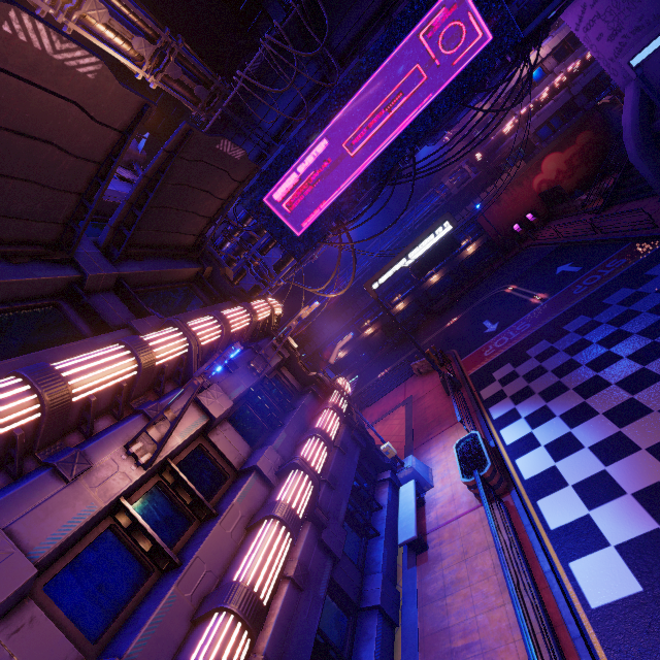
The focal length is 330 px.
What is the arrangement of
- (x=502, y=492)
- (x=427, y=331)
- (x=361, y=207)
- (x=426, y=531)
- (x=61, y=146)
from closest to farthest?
(x=61, y=146) → (x=502, y=492) → (x=426, y=531) → (x=361, y=207) → (x=427, y=331)

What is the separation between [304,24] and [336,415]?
13283 mm

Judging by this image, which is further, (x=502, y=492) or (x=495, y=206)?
(x=495, y=206)

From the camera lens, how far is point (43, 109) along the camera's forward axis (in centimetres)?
543

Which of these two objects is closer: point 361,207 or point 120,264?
point 120,264

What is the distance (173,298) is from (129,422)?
5.82 m

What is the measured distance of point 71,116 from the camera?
581 centimetres

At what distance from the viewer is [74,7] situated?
555 inches

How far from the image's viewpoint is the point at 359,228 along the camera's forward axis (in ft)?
192

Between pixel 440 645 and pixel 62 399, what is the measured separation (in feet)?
29.6

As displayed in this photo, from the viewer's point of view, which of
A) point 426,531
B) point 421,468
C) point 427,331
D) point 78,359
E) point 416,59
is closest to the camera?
point 78,359

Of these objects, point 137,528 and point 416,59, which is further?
point 416,59

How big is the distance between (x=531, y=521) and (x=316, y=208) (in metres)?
15.5

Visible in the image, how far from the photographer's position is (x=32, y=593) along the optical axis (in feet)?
14.9

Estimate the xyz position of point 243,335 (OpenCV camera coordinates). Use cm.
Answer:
(-291, 19, 1115)

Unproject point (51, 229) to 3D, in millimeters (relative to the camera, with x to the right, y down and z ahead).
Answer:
(-6237, -2248, 7379)

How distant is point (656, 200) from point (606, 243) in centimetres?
339

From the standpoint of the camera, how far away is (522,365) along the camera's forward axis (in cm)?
1479

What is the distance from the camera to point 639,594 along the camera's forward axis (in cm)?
575

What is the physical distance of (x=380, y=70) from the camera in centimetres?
1478

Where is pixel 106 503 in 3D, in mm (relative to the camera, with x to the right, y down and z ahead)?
(-3655, 2845, 5402)

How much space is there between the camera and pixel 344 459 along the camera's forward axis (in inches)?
458

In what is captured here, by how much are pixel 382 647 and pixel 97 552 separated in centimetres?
664
